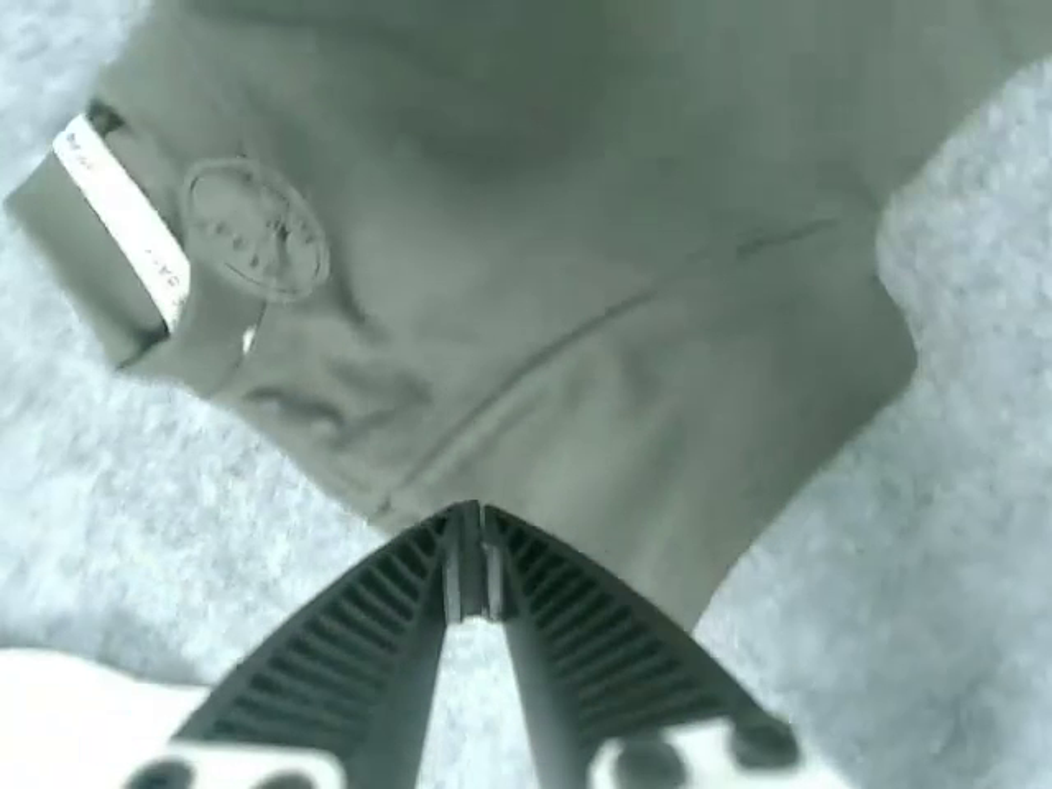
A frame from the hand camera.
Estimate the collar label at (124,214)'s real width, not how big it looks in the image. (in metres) 0.012
